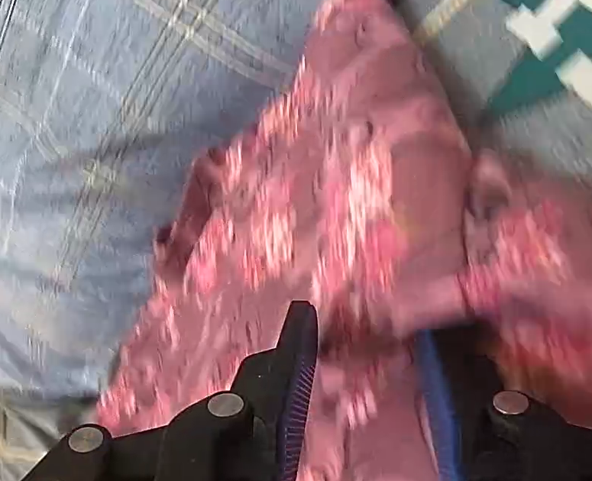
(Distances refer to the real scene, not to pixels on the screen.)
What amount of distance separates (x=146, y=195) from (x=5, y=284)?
224 millimetres

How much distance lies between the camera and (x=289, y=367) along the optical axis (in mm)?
97

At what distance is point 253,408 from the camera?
0.085 m

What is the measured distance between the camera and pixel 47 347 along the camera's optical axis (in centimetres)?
48.3

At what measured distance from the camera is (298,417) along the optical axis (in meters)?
0.093

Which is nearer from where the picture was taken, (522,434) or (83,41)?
(522,434)

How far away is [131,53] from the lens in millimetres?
264

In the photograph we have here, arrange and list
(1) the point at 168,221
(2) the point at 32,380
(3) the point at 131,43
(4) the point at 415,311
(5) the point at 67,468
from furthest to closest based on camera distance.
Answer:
(2) the point at 32,380, (1) the point at 168,221, (3) the point at 131,43, (4) the point at 415,311, (5) the point at 67,468

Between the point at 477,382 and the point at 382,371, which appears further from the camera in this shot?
the point at 382,371

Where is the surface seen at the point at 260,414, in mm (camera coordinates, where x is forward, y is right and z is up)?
(85, -7, -33)

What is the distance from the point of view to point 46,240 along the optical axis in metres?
0.374

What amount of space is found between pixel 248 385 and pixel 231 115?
0.228 meters

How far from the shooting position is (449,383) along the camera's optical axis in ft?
0.284

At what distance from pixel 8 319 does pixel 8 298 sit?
0.042 metres

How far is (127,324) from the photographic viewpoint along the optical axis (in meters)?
0.445

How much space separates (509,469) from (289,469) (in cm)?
3.9

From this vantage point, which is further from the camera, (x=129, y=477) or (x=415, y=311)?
(x=415, y=311)

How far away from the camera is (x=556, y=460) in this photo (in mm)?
60

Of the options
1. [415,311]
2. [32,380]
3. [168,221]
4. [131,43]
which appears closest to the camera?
[415,311]

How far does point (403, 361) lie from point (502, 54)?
0.319ft

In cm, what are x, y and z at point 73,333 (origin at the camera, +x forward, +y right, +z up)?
(45.9, -24.0, -10.3)

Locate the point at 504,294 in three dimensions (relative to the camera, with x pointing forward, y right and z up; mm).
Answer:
(91, 43, -12)

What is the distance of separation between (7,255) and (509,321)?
0.444m
